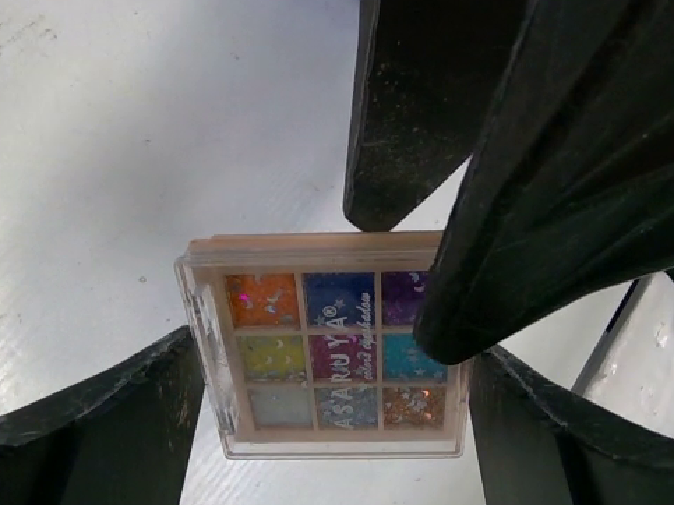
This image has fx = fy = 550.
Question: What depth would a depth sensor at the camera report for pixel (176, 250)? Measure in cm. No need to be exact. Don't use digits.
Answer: Twenty-seven centimetres.

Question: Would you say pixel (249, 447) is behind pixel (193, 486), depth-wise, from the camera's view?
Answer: No.

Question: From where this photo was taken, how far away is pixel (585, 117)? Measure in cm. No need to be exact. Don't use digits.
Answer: Seven centimetres.

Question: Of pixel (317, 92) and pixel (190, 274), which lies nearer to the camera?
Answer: Pixel (190, 274).

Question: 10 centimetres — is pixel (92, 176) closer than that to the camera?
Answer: No.

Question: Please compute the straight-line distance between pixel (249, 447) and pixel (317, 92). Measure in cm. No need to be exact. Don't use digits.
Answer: Twenty centimetres.

